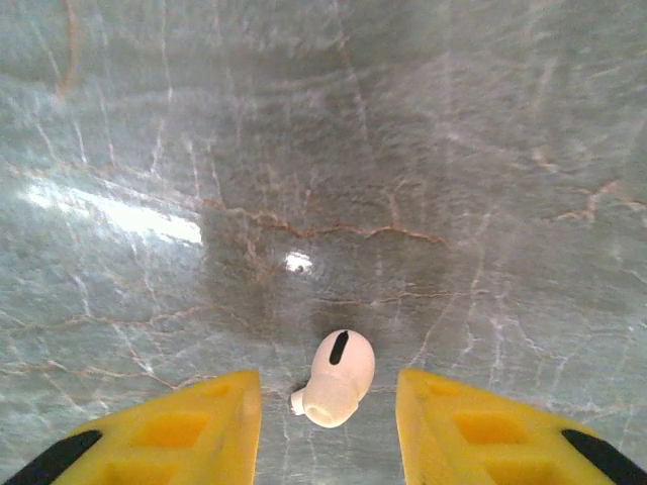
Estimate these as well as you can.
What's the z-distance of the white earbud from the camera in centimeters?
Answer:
9.0
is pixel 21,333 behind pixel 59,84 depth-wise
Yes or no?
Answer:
Yes
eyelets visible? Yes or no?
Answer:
No
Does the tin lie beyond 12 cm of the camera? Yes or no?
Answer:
Not in this picture
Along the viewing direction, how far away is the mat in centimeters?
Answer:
Not in view
